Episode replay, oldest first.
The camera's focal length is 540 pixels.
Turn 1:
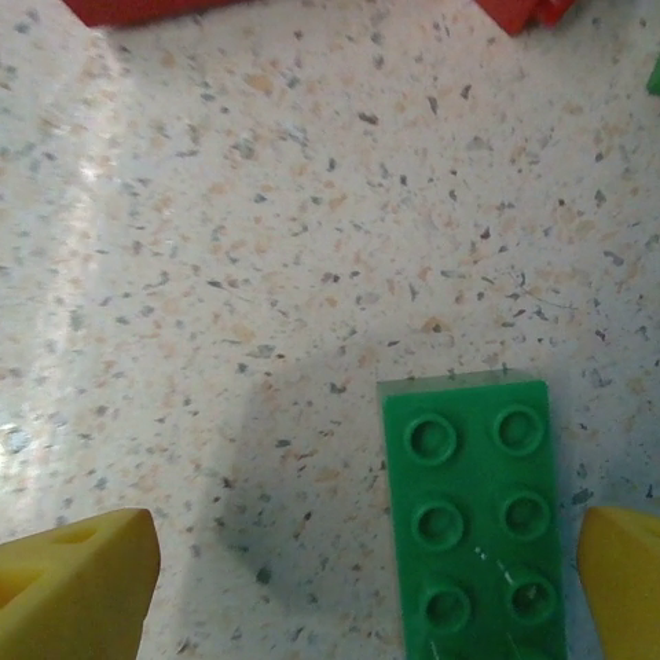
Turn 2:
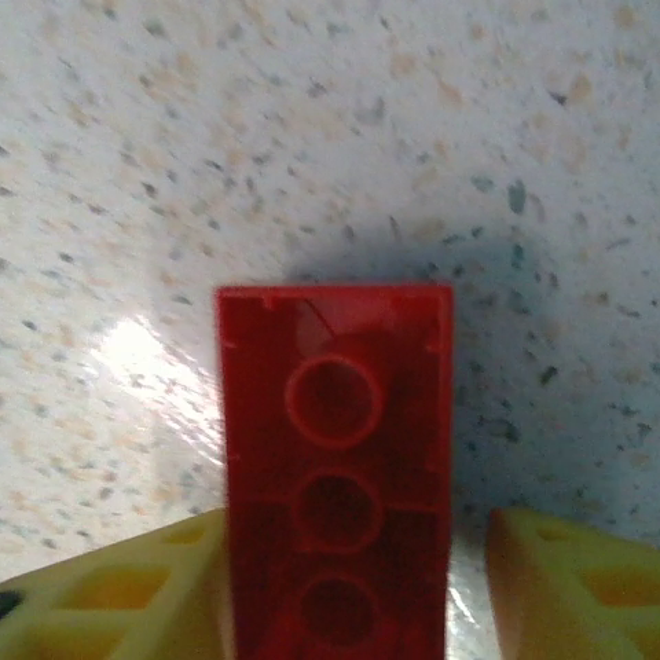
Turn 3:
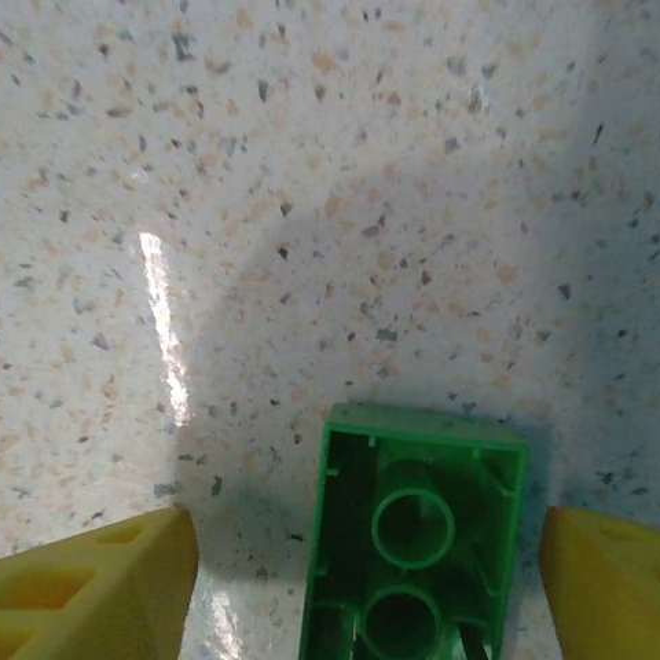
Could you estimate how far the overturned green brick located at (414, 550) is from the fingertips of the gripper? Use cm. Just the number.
0.9

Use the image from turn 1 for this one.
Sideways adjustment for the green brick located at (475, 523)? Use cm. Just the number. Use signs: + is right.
+2.1

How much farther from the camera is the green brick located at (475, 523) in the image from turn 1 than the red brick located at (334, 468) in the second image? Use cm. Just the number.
2.5

